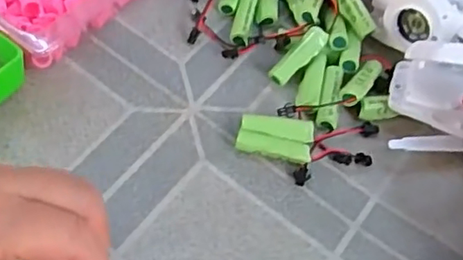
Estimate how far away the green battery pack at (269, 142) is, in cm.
38.7
